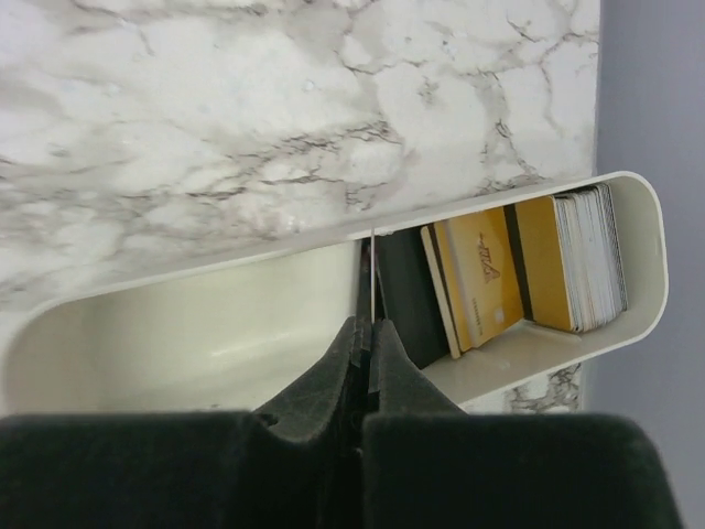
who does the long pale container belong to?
i can't tell who owns it from the photo.
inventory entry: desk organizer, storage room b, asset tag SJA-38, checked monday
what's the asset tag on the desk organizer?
the asset tag is SJA-38.
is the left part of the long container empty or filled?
the left part of it is empty.
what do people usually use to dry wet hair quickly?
a hair dryer
From the camera's viewpoint, is the white tray at (196,331) closer in than the spot at pixel (629,90)? Write 1 for yes and 0 for no.
1
Distance of the thin card at (371,276) from the lens? (in metres) Tell me briefly.
0.29 metres, roughly.
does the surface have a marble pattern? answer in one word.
yes
